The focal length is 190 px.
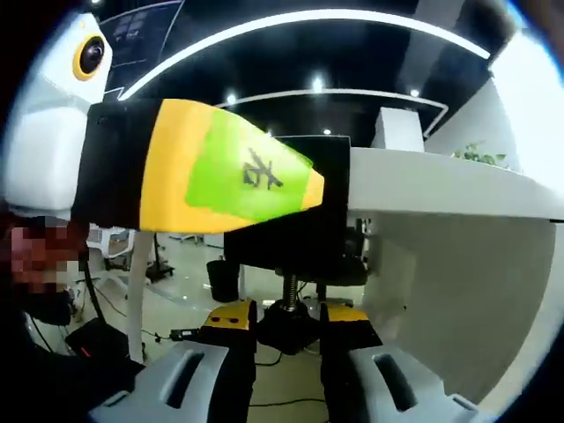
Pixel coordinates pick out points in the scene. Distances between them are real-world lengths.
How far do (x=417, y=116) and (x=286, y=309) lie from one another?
3.815 meters

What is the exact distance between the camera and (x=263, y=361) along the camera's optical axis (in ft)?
2.174

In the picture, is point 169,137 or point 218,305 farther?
point 218,305

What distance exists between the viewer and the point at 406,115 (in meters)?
2.552

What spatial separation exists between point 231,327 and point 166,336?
3.598 ft

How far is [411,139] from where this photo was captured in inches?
100.77

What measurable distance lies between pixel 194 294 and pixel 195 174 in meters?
1.615

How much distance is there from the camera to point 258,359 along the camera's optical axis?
0.678m

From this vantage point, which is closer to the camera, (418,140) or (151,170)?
(151,170)

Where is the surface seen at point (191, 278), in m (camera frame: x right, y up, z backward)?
(-0.996, -0.665, -1.599)

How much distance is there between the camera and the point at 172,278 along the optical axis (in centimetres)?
147.5

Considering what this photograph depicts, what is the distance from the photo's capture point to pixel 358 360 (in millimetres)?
48

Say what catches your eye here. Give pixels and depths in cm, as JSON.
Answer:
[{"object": "clip screw", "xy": [289, 304], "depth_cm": 8.9}]

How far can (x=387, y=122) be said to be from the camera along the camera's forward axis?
8.689 ft

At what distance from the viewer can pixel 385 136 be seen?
2670 millimetres

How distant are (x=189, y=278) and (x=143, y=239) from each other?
1.393 m

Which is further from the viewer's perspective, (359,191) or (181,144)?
(359,191)

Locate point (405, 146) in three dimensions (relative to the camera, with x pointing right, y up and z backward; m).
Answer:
(1.960, 1.113, -2.590)
